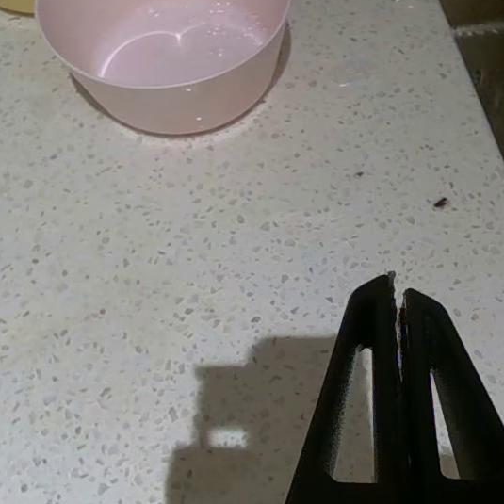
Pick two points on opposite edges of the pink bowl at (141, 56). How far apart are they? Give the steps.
Real size ~ 10.9 cm
Edges: (58, 56), (278, 56)
Apparent size = 278 - 58 = 220 px
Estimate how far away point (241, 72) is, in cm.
29.0
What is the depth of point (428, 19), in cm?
35.2
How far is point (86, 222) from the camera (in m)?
0.298
